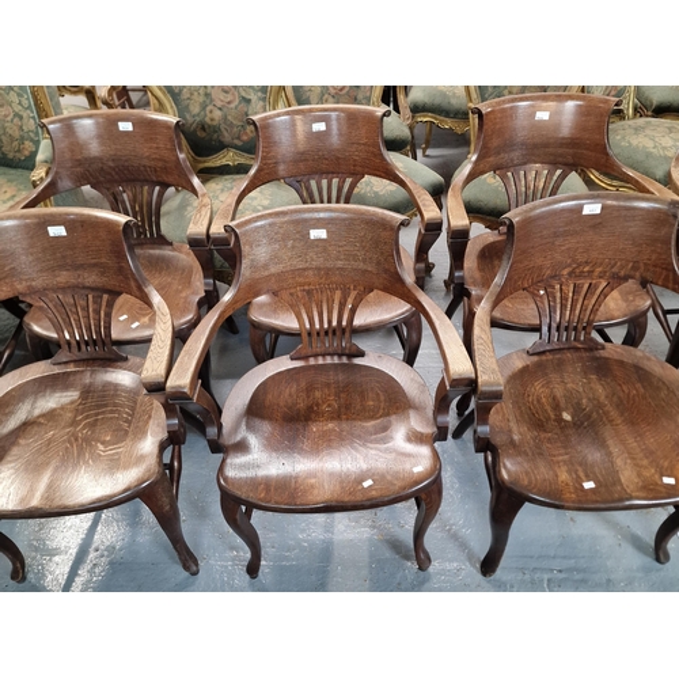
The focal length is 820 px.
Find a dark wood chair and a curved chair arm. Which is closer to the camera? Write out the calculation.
Dark wood chair: pixel (327, 379), depth ≈ 186.0 cm
Curved chair arm: pixel (485, 375), depth ≈ 161.4 cm
Compare the depths: 161.4 < 186.0
Answer: curved chair arm
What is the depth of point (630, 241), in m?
1.761
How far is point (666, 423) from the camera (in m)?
1.717
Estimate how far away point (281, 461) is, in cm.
169.8
